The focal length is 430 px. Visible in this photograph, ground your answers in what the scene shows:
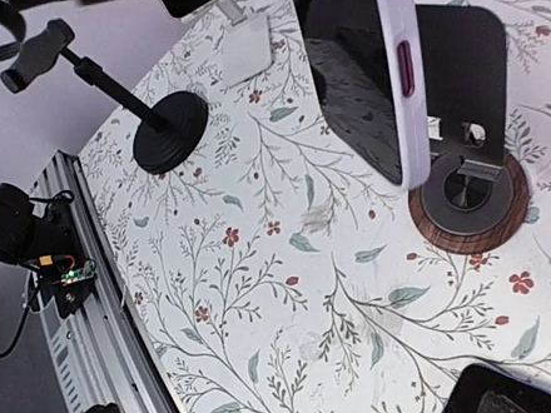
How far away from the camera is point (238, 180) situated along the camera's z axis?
0.424 meters

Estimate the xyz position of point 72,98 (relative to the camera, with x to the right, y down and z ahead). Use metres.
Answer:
(-0.336, -0.178, 0.636)

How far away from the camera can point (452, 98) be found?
0.227 metres

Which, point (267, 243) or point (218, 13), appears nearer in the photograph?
point (267, 243)

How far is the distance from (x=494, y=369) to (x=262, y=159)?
28.3cm

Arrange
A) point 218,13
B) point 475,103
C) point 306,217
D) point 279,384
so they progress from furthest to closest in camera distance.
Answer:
point 218,13
point 306,217
point 279,384
point 475,103

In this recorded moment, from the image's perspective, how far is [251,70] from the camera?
0.479 meters

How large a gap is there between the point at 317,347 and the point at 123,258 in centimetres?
26.5

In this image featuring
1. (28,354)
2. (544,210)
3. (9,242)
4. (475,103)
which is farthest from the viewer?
(28,354)

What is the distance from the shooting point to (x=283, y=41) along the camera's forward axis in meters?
0.478

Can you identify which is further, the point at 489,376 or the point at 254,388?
the point at 254,388

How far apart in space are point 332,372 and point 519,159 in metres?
0.215

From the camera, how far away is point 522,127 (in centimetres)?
29.5

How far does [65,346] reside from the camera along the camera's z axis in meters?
0.465

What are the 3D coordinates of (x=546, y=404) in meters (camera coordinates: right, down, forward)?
(0.166, 0.123, 0.207)

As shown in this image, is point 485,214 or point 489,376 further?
point 485,214

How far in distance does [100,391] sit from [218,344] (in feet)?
0.551

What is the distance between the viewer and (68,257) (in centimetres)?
46.5

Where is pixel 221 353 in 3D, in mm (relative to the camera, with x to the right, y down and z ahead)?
(-48, 127, 354)

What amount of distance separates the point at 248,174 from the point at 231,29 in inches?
9.18

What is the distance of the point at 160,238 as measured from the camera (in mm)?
450

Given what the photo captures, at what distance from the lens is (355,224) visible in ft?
1.116

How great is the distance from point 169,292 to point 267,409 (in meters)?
0.159
